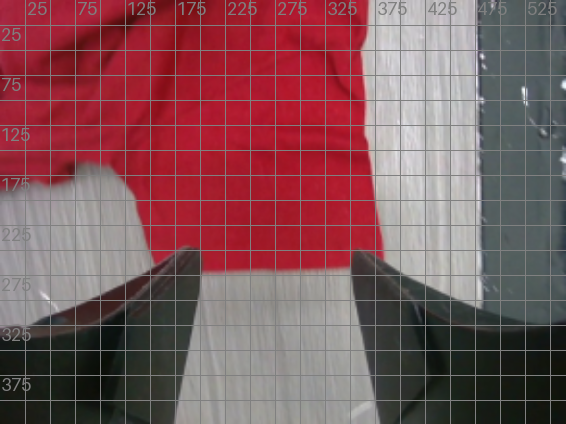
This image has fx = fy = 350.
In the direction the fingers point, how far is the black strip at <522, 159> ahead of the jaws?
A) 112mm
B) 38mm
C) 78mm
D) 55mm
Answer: A
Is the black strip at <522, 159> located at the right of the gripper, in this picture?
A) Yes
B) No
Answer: A
